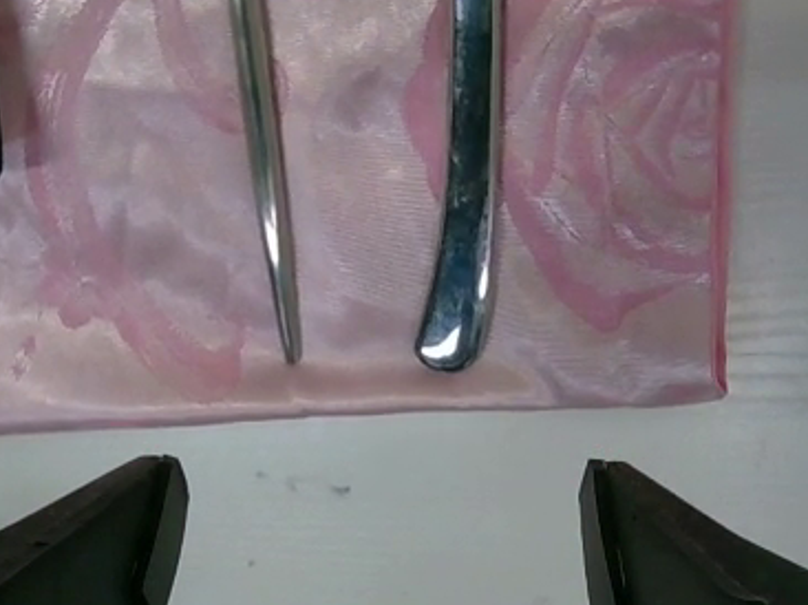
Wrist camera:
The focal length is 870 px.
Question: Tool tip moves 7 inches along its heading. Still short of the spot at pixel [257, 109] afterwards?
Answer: no

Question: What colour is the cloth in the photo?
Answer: Pink

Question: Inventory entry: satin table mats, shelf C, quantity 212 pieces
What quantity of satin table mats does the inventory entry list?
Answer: 212 pieces

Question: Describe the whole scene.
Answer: Two shiny metal utensil handles, one slim and tapered and one wider with a rounded end, lie on a satiny pink cloth with a rose pattern. The cloth rests on a pale surface with a few small dark marks. Two dark gripper fingers reach in from the bottom corners, and part of something dark shows at the left edge.

